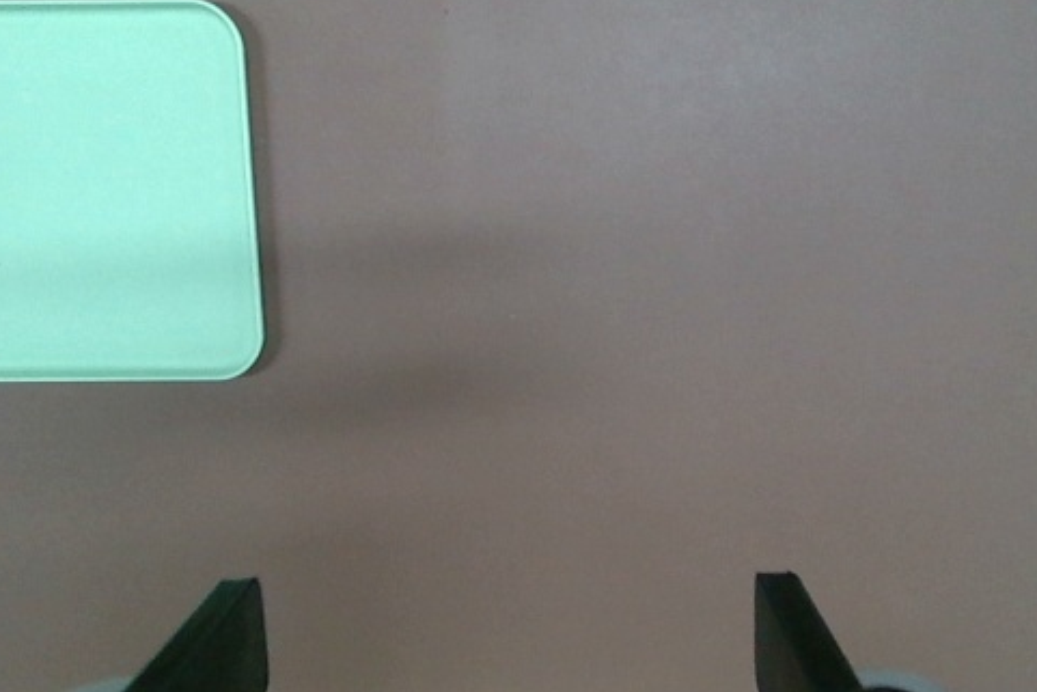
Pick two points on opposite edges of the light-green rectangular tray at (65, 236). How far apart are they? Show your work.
Physical size ~ 26.9 cm
Opposite edges: (66, 1), (66, 380)
Apparent size = 380 - 1 = 379 px
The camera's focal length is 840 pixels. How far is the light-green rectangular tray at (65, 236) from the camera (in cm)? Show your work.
Distance from the camera = focal length * physical size / apparent size = 840 * 26.9 / 379 = 59.6 cm
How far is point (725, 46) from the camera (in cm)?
57.1
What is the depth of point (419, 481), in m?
0.626
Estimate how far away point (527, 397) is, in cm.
61.5
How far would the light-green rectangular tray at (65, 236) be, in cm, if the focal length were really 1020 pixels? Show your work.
Distance from the camera = focal length * physical size / apparent size = 1020 * 26.9 / 379 = 72.4 cm
